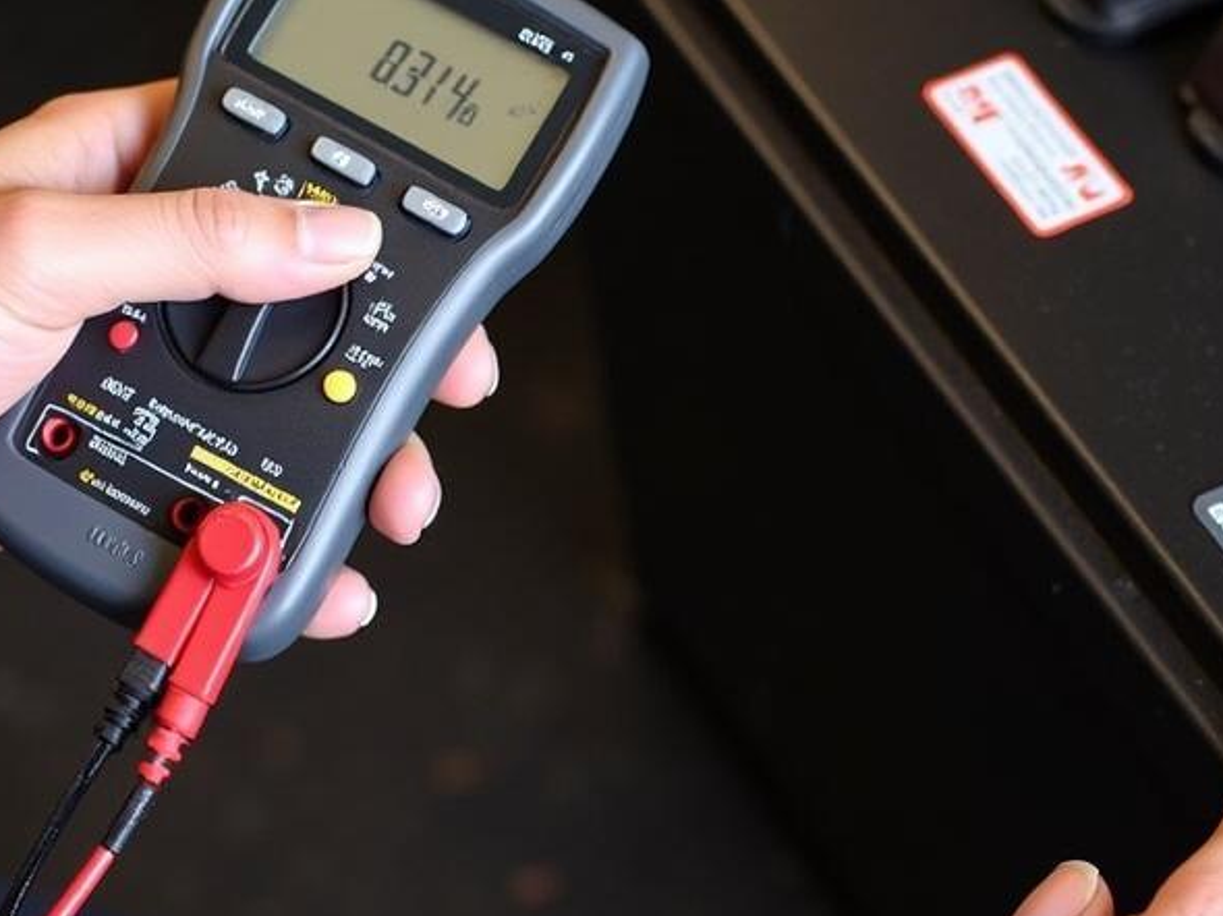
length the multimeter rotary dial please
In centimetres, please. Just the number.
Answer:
3.8
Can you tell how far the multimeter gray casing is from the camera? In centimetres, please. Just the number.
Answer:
90.4
